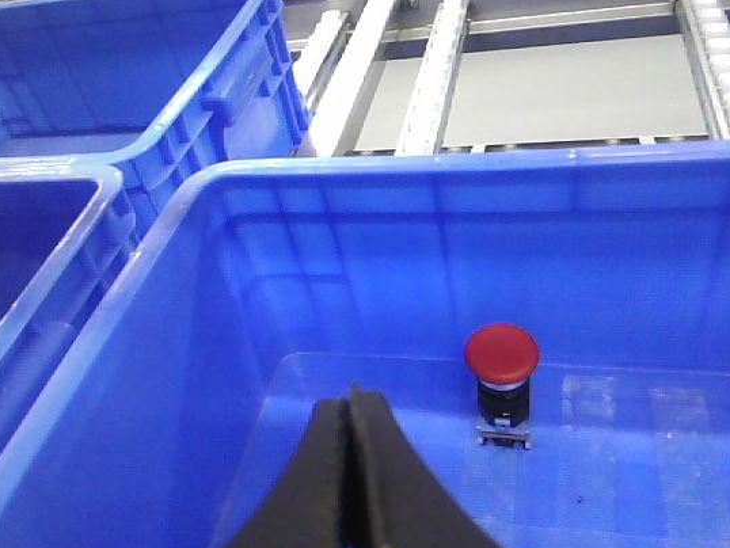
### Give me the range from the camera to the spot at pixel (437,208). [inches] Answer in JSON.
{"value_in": 14.4}

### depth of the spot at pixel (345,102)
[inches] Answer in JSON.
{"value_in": 29.1}

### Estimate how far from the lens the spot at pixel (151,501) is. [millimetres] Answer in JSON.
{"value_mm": 332}

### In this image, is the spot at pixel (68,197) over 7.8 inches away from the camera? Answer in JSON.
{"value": true}

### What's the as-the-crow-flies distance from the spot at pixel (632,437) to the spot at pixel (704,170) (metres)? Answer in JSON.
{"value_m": 0.162}

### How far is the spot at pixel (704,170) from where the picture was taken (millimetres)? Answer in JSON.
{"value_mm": 320}

